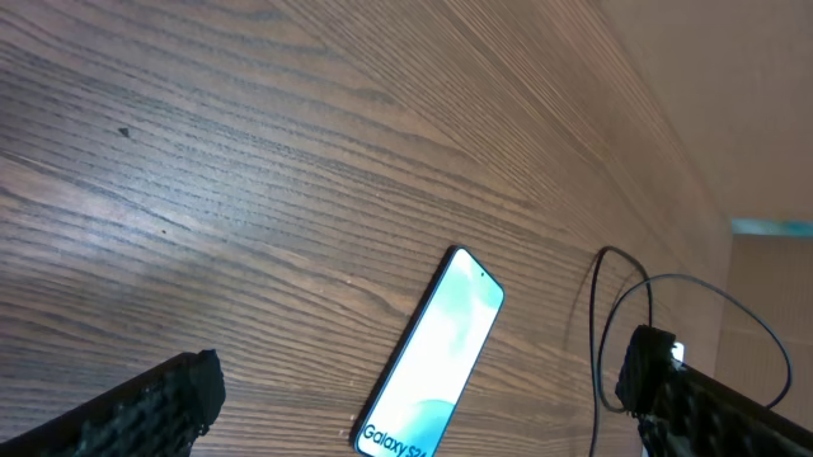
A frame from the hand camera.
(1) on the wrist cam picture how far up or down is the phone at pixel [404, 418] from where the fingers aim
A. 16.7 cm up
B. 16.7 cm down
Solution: B. 16.7 cm down
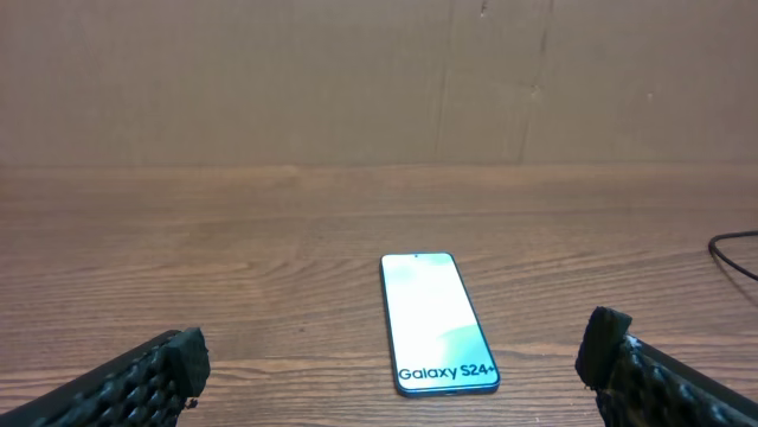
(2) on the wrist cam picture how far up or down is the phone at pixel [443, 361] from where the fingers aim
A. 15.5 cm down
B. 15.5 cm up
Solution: A. 15.5 cm down
